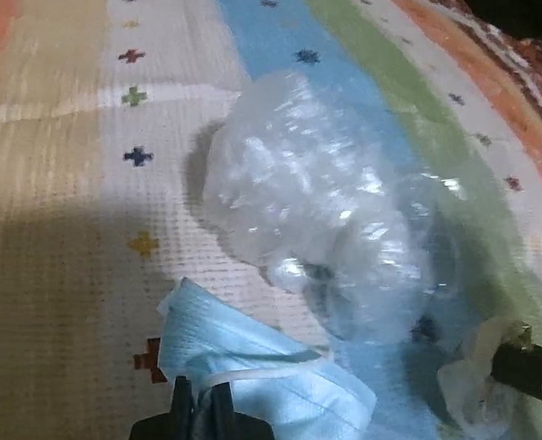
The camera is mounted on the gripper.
Query: Identify whichever of the spot at pixel (402, 290) and the spot at pixel (497, 78) lies farther from the camera.
Result: The spot at pixel (497, 78) is the farther one.
Query: Relative to the camera, is the spot at pixel (407, 424) farther off than the spot at pixel (337, 404)?
Result: yes
Query: Which is farther from the spot the photo was taken from, the spot at pixel (183, 83) or the spot at pixel (205, 369)?
Result: Probably the spot at pixel (183, 83).
Query: In this image, is the spot at pixel (307, 107) over 80 millimeters away from the camera?
Result: yes
Query: how far is it the spot at pixel (497, 78) to the spot at pixel (402, 290)
Result: Looks like 547 millimeters.
